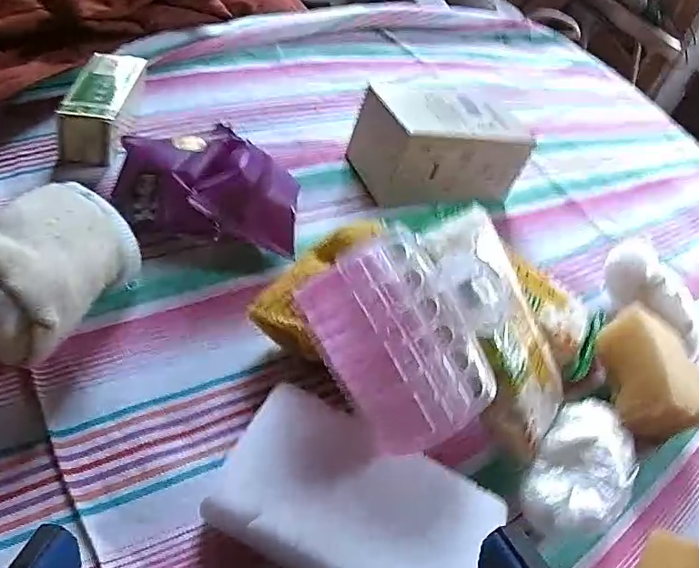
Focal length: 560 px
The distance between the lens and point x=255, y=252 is 0.247m.
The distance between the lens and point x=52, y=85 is 0.293m.
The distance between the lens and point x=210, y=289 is 0.227m.
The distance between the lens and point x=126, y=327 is 0.202m.
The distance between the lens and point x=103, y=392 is 0.181m.
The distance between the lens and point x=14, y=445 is 0.158m.
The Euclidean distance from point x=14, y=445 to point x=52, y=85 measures 0.234m.
